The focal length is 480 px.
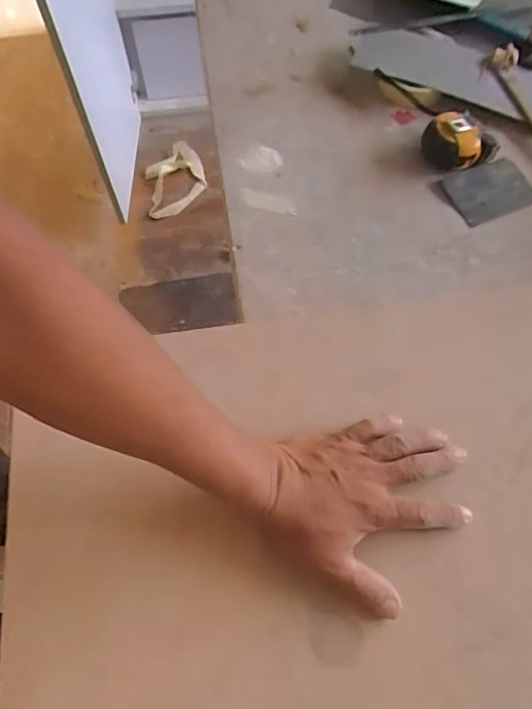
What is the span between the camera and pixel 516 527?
1.353 feet

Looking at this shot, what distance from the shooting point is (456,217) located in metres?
0.580

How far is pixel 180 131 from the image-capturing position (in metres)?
1.737

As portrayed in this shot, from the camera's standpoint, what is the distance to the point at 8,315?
0.767ft

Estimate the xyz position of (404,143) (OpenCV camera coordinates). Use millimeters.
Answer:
(180, -275, 632)

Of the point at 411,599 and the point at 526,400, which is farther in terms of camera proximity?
the point at 526,400

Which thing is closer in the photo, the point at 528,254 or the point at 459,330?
the point at 459,330

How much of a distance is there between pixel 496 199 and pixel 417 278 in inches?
6.70

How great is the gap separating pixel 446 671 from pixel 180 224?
4.751 ft

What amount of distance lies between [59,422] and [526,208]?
57.8 cm

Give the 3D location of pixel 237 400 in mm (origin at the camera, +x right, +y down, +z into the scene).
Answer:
(-27, 43, 454)

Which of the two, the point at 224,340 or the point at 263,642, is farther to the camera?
the point at 224,340

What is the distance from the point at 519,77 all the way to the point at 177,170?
46.71 inches

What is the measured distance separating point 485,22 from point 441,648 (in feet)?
2.679

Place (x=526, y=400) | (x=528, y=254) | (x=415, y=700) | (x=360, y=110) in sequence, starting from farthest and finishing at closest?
(x=360, y=110) → (x=528, y=254) → (x=526, y=400) → (x=415, y=700)

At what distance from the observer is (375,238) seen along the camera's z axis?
57.2cm

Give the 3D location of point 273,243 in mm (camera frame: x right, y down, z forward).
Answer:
(9, -132, 576)

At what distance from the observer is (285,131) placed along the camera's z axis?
2.104 ft

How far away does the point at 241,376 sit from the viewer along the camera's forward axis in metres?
0.466

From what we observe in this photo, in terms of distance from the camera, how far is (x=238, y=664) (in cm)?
36.8

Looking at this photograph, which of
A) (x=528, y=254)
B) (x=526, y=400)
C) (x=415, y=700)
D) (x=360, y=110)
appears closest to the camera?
(x=415, y=700)

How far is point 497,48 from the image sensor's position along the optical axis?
66.1 cm

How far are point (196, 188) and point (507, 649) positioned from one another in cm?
156.9
